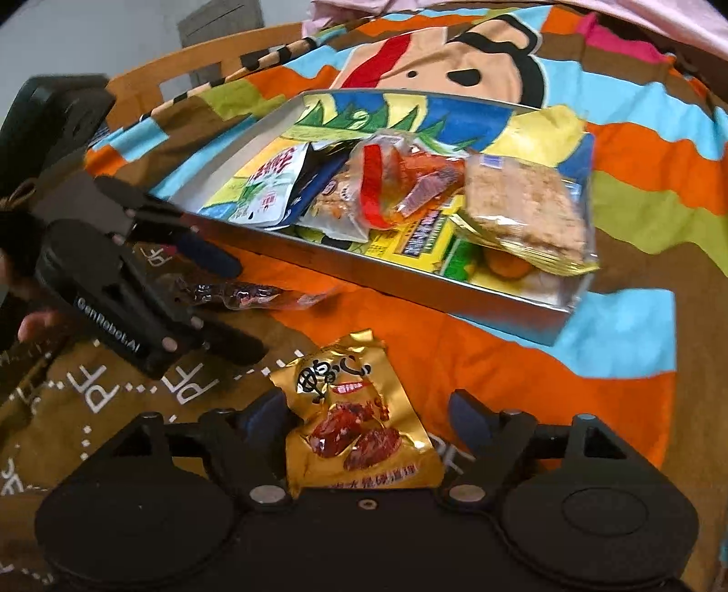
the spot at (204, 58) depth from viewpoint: 47.1 centimeters
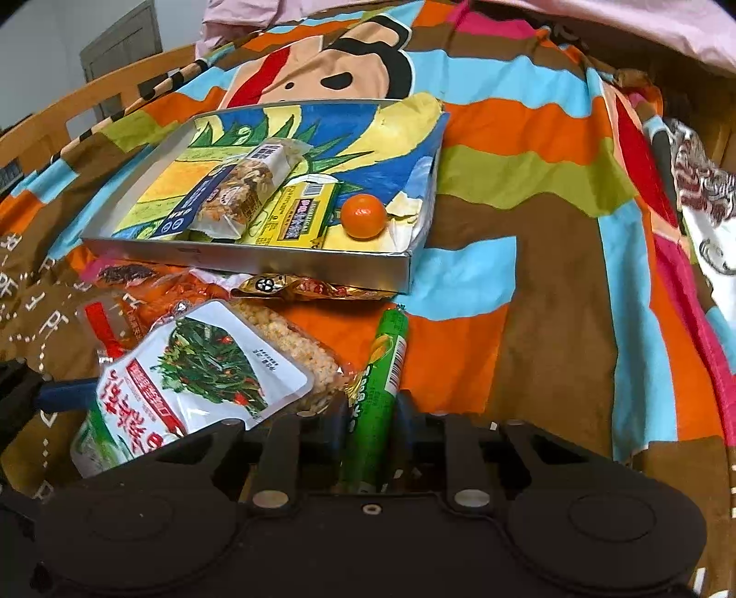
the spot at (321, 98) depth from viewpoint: 37.9 centimeters
